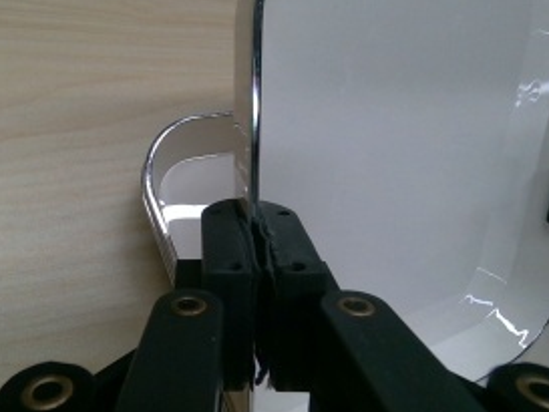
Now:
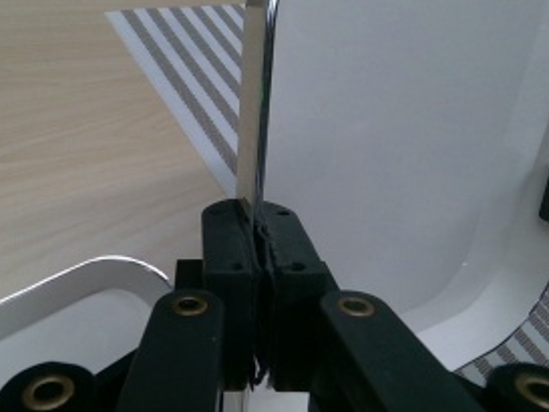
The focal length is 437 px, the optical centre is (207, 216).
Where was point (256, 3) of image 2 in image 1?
moved
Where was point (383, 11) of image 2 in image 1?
out of view
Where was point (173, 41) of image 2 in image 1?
out of view
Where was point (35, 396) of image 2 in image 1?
on the gripper
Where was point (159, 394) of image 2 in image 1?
on the gripper
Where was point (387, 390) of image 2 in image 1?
on the gripper
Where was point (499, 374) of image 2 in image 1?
on the gripper
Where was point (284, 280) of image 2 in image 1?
on the gripper
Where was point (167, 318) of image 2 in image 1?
on the gripper
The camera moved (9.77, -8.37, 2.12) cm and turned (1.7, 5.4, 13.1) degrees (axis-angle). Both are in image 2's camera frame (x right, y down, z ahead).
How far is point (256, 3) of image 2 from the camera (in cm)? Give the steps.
Match in image 1: it moved, so can't triangulate
Depth by eye ~ 8.8 cm
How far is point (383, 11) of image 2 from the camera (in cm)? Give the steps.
Match in image 1: out of view, so can't triangulate
Depth by eye ~ 11.8 cm
